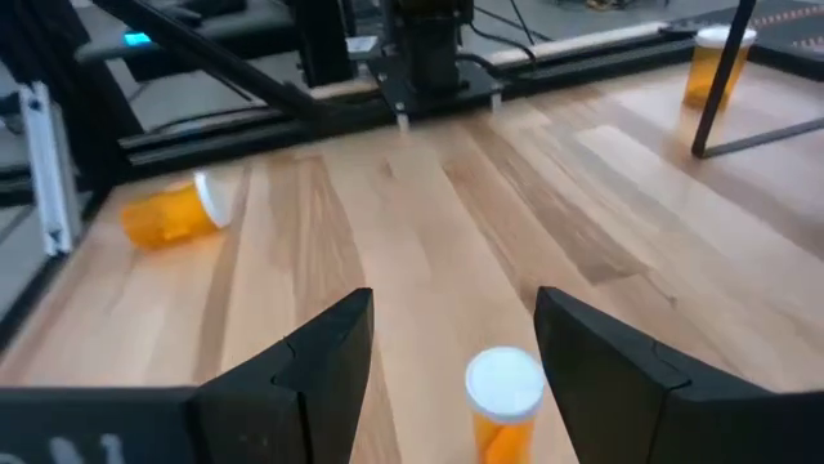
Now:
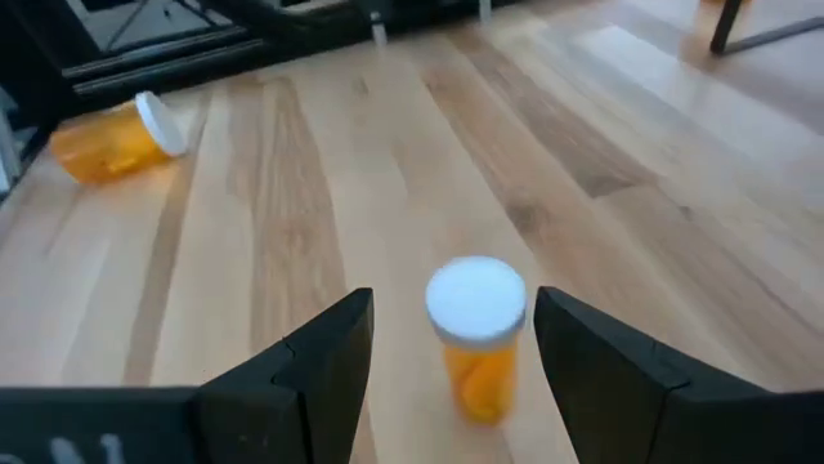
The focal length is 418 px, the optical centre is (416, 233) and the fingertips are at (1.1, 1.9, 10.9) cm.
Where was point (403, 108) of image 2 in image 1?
[425, 192]
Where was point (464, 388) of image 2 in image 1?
[488, 452]
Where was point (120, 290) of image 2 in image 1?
[178, 350]
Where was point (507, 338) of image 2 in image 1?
[528, 414]
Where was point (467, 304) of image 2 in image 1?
[497, 384]
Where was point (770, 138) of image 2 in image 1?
[743, 238]
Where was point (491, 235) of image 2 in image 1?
[505, 314]
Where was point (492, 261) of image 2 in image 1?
[516, 349]
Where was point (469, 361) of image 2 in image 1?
[493, 428]
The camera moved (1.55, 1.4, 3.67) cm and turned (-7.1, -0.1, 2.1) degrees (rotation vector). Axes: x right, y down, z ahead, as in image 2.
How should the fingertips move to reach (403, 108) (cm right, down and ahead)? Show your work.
Same point in image 1: (425, 192)
Lens distortion: small
With the camera's turn undone = (425, 192) rotated by (7.1, 0.1, -2.1) degrees = (423, 138)
Parallax in y = 138 - 108 = 30 px
Pixels from centre = 138 - 233 = -95 px
Depth = (focal length · move down - pixels from centre · move ahead) / parallax = (418 · 1.4 - (-95) · 3.67) / 30 = (585.2 - (-348.65)) / 30 = 933.85 / 30 = 31.1 cm
Right of the camera = (x - centre x) · depth / focal length = (403 - 416) · 31.1 / 418 = -1.0 cm
Down from the camera = (y - centre y) · depth / focal length = (108 - 233) · 31.1 / 418 = -9.3 cm
Offset = (right, down, depth) - fingertips = (-1.0, -9.3, 31.1) - (1.1, 1.9, 10.9) = (-2.1, -11.2, 20.2) cm
Between the fingers? no
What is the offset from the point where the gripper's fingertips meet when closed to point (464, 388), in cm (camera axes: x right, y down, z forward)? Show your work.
Same point in image 1: (488, 452)
Lens distortion: small
With the camera's turn undone = (488, 452) rotated by (7.1, 0.1, -2.1) degrees = (492, 387)
Parallax in x = 492 - 464 = 28 px
Pixels from centre = 492 - 416 = 76 px
Depth = (focal length · move right - pixels from centre · move ahead) / parallax = (418 · 1.55 - 76 · 3.67) / 28 = (647.9 - 278.92) / 28 = 368.98 / 28 = 13.2 cm
Right of the camera = (x - centre x) · depth / focal length = (464 - 416) · 13.2 / 418 = 1.5 cm
Down from the camera = (y - centre y) · depth / focal length = (388 - 233) · 13.2 / 418 = 4.9 cm
Offset = (right, down, depth) - fingertips = (1.5, 4.9, 13.2) - (1.1, 1.9, 10.9) = (0.4, 3.0, 2.3) cm
Between the fingers? no
